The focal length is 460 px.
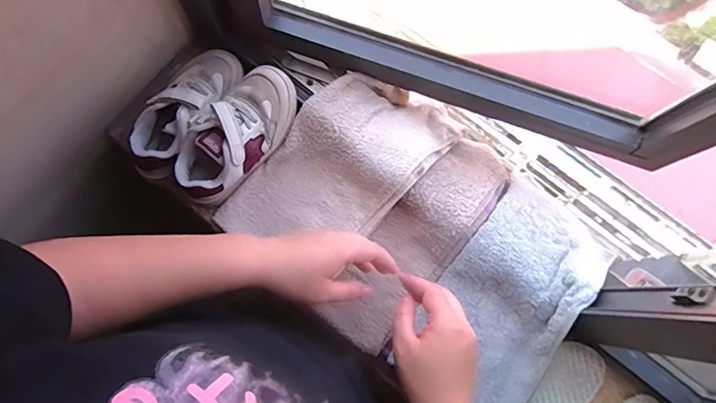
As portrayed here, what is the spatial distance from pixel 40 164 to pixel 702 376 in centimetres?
85.7

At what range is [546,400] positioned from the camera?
572mm

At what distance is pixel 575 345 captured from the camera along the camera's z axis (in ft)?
1.91

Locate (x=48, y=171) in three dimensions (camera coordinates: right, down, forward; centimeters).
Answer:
(-39.7, -3.9, 55.8)

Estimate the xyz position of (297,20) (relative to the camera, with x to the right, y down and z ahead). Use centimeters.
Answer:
(-7.8, -23.2, 58.0)

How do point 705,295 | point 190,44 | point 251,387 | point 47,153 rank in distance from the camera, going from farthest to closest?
1. point 190,44
2. point 47,153
3. point 705,295
4. point 251,387

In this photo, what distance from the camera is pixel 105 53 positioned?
0.51m

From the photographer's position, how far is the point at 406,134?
579 mm

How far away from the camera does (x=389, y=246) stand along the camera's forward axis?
23.03 inches

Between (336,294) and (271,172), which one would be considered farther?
(271,172)

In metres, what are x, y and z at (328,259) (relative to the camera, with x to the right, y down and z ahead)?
(-0.030, 0.056, 0.448)

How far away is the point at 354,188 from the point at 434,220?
0.10m

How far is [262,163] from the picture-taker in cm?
58.8

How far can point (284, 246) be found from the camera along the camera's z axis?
1.454 ft

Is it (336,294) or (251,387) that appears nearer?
(251,387)

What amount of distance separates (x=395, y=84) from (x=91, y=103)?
384mm

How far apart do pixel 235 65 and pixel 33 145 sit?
0.26 metres

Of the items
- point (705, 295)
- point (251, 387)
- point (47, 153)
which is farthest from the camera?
point (47, 153)

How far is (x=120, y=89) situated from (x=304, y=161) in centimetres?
25.6

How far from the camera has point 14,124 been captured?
1.516 ft

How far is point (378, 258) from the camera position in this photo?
47.8 cm

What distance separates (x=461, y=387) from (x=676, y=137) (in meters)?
0.35

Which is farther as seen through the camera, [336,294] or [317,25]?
[317,25]
